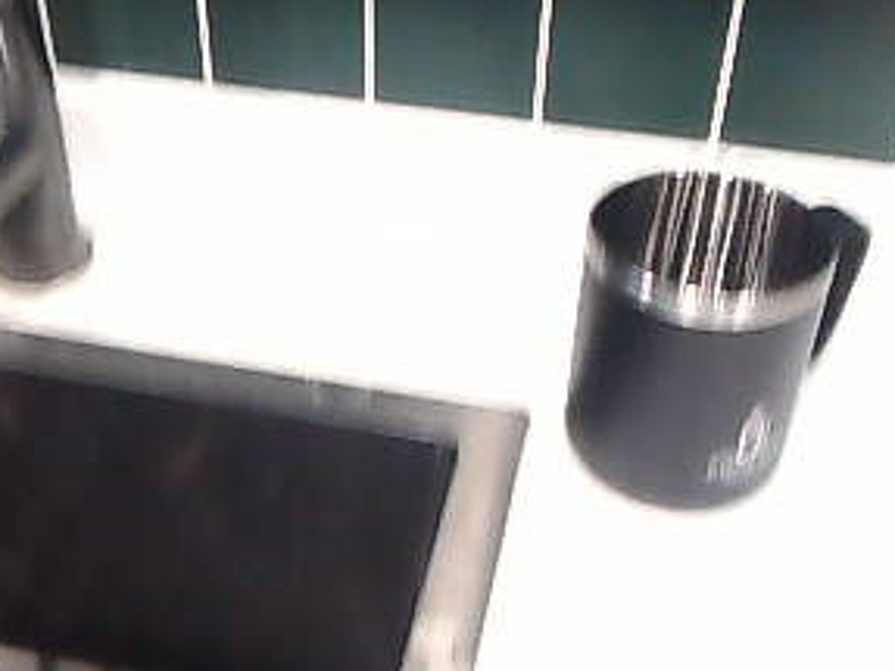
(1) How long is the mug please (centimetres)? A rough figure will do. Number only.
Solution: 12
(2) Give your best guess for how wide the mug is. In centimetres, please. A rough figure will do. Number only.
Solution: 8
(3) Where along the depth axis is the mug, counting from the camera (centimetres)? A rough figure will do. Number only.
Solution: 52
